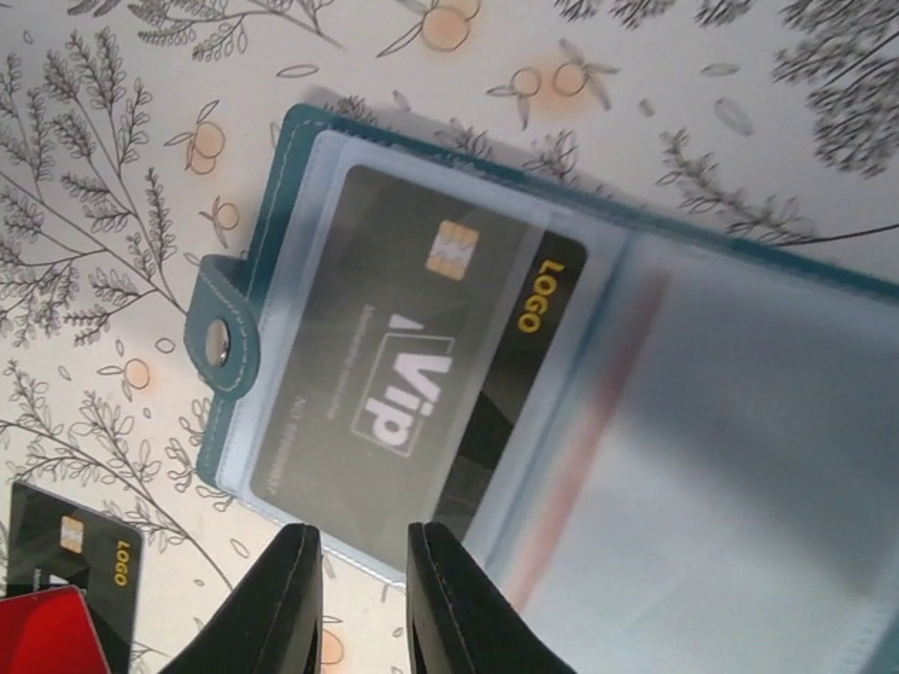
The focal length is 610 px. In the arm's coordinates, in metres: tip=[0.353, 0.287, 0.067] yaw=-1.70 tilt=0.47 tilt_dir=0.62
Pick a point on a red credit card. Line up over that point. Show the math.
Red credit card: at (24, 634)
Where the gripper would land: (441, 469)
Gap right in the picture ~ -0.147 m
Gap up in the picture ~ -0.077 m
Picture right, in the arm's axes = (cos(yaw), sin(yaw)) = (cos(-1.70), sin(-1.70)) = (-0.129, -0.992)
Picture up, in the arm's axes = (-sin(yaw), cos(yaw)) = (0.992, -0.129)
Move = gap right * picture right + gap up * picture up = -0.147 * (-0.129, -0.992) + (-0.077) * (0.992, -0.129) = (-0.057, 0.156) m
New position = tip + move = (0.353, 0.287) + (-0.057, 0.156) = (0.296, 0.443) m
Length of the move = sqrt((-0.057)**2 + 0.156**2) = 0.166 m
Lined up before the move (within 0.02 m)? 0.166 >= 0.02, so no
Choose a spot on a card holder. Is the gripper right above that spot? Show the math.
Card holder: at (531, 367)
Where the gripper would land: (441, 469)
Gap right in the picture ~ 0.019 m
Gap up in the picture ~ 0.024 m
Picture right, in the arm's axes = (cos(yaw), sin(yaw)) = (cos(-1.70), sin(-1.70)) = (-0.129, -0.992)
Picture up, in the arm's axes = (-sin(yaw), cos(yaw)) = (0.992, -0.129)
Move = gap right * picture right + gap up * picture up = 0.019 * (-0.129, -0.992) + 0.024 * (0.992, -0.129) = (0.021, -0.022) m
New position = tip + move = (0.353, 0.287) + (0.021, -0.022) = (0.374, 0.265) m
Length of the move = sqrt(0.021**2 + (-0.022)**2) = 0.030 m
Lined up (within 0.02 m)? 0.030 >= 0.02, so no
